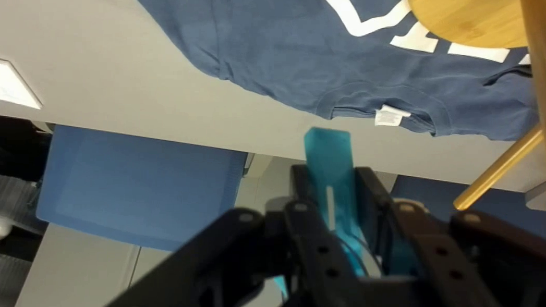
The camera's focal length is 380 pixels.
How far is it from the spot at 134,258 over to the teal-blue clothes peg at 327,154? A string stretched from the spot at 134,258 to the teal-blue clothes peg at 327,154 would measure 66.2 inches.
Guess how far the teal-blue clothes peg at 327,154 is from the lens. The camera depth at the teal-blue clothes peg at 327,154 is 6.7 inches.
Tell me the distance between the camera and the spot at 167,226. Looking through the camera, the spot at 167,226 is about 35.7 inches away.
